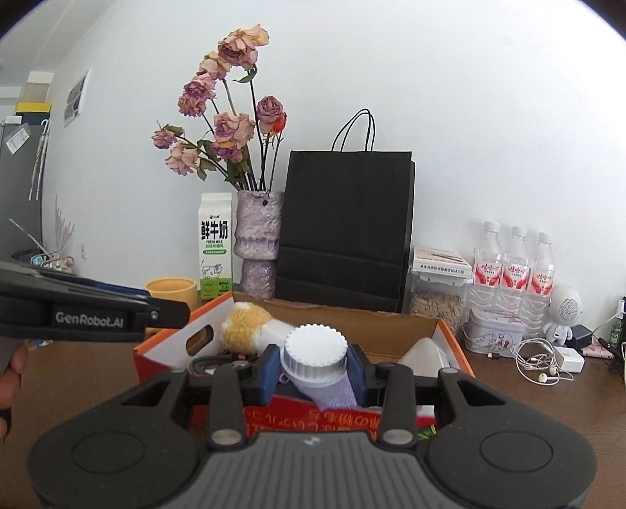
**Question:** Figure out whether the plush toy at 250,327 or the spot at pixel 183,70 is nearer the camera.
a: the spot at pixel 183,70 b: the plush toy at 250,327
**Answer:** b

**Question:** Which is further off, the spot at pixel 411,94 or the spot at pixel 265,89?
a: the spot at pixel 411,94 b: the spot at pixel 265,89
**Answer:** b

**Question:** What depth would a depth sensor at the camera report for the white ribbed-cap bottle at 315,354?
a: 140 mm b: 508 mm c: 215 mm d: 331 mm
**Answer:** a

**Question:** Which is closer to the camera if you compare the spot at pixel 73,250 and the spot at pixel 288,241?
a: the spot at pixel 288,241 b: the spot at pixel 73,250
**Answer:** a

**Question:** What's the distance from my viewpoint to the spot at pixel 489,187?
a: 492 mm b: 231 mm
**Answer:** a

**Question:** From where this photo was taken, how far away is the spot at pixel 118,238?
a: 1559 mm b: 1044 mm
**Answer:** b

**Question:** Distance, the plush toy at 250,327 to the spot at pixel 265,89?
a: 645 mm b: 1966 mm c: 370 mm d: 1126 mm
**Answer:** a

